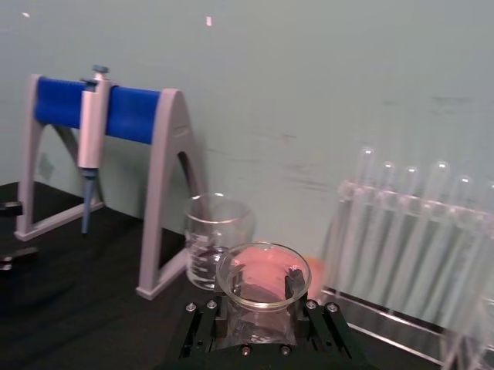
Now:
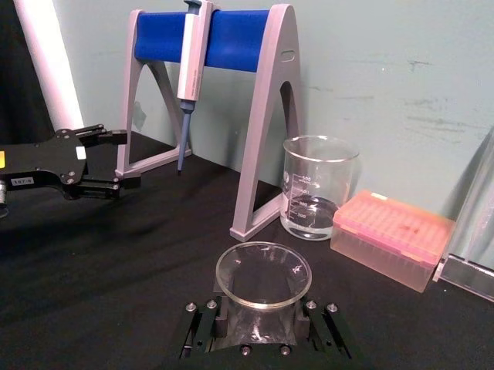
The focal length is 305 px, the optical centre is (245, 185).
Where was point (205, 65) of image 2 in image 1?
[106, 134]
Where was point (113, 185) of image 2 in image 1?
[5, 265]
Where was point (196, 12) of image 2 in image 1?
[93, 90]
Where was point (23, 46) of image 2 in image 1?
out of view
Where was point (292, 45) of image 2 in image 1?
[184, 121]
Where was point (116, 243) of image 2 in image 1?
[11, 319]
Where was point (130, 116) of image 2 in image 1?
[32, 176]
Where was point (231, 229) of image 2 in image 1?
[138, 288]
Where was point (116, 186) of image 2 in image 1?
[8, 266]
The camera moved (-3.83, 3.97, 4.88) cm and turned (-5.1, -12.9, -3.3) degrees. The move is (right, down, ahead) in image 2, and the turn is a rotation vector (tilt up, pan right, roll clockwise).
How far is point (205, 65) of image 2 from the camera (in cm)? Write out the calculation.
Match in image 1: (106, 134)
Lens distortion: small
With the camera's turn undone = (106, 134) rotated by (5.1, 12.9, 3.3) degrees = (184, 105)
Parallax in y = 105 - 65 = 40 px
Pixels from centre = 105 - 185 = -80 px
Depth = (focal length × move down - pixels from centre × move ahead) / parallax = (305 × 3.97 - (-80) × 4.88) / 40 = (1210.85 - (-390.4)) / 40 = 1601.25 / 40 = 40.0 cm
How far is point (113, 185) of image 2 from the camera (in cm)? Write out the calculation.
Match in image 1: (5, 265)
Lens distortion: small
With the camera's turn undone = (5, 265) rotated by (5.1, 12.9, 3.3) degrees = (101, 218)
Parallax in y = 218 - 185 = 33 px
Pixels from centre = 218 - 185 = 33 px
Depth = (focal length × move down - pixels from centre × move ahead) / parallax = (305 × 3.97 - 33 × 4.88) / 33 = (1210.85 - 161.04) / 33 = 1049.81 / 33 = 31.8 cm
